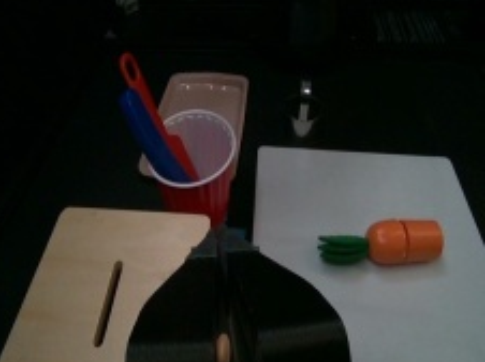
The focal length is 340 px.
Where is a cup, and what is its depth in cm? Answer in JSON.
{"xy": [209, 140], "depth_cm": 41.6}
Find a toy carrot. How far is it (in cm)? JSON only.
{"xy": [391, 240], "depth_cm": 35.2}
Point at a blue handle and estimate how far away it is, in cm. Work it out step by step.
Position in the image: (147, 133)
Endpoints: (139, 146), (159, 134)
Size in pixels = √((159 - 139)² + (146 - 134)²) = 23 px
Actual size ≈ 2.3 cm
Depth = focal length × actual size / size in pixels = 340 × 2.3 / 23 = 34.0 cm
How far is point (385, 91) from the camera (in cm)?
56.5
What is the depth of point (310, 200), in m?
0.442
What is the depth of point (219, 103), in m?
0.591
